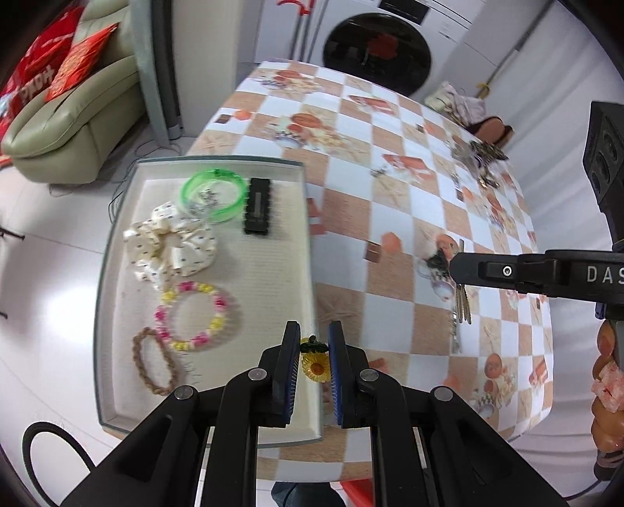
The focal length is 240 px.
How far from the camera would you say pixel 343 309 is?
25.2 cm

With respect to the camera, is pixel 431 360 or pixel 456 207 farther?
pixel 456 207

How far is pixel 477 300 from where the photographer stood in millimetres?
305

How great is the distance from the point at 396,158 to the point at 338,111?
140mm

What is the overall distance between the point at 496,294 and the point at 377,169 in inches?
11.37

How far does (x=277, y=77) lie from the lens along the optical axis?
37.8 centimetres

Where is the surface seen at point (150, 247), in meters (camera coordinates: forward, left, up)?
(0.183, 0.151, 0.018)

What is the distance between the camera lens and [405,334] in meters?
0.258

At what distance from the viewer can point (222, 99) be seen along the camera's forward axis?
0.776m

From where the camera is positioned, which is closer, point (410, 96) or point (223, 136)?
point (223, 136)

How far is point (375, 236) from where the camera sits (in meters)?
0.294

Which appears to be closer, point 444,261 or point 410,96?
point 444,261

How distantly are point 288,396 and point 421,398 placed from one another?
4.6cm

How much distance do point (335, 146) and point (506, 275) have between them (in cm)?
31.5

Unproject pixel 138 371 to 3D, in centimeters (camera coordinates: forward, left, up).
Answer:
(17.0, 17.0, -10.1)

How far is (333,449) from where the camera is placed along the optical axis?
0.632 ft

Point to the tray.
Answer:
(117, 390)

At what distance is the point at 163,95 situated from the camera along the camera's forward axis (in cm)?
64.7
